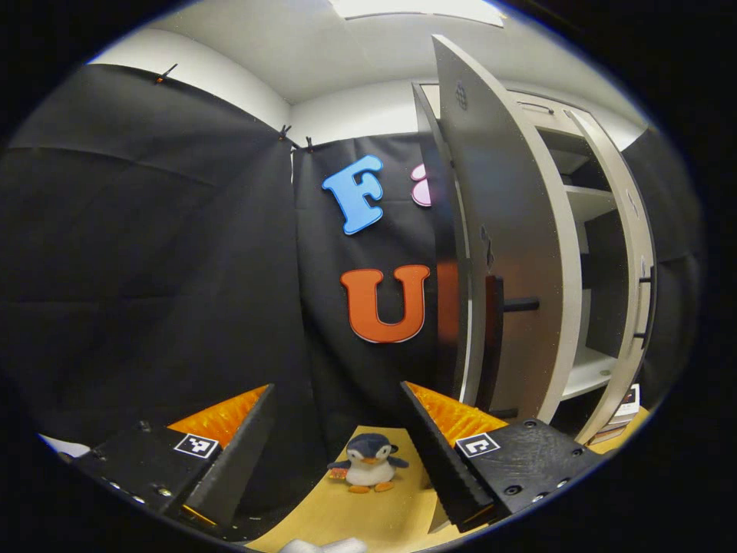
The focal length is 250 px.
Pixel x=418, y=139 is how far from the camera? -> Estimated at 86.9 cm.
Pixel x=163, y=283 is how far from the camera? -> Estimated at 41.1 cm.
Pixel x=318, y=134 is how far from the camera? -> Estimated at 116.9 cm.
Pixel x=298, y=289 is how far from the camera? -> Estimated at 83.8 cm.
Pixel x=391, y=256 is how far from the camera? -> Estimated at 88.7 cm.
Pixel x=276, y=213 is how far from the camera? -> Estimated at 77.3 cm.
